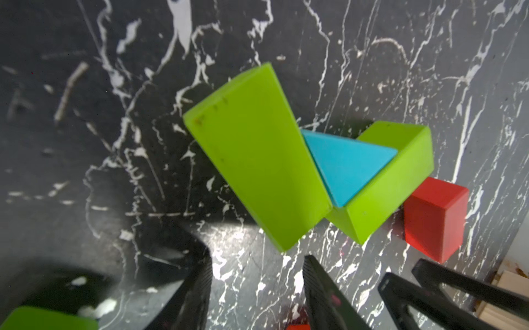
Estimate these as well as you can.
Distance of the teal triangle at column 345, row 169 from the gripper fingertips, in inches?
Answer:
Approx. 2.5 in.
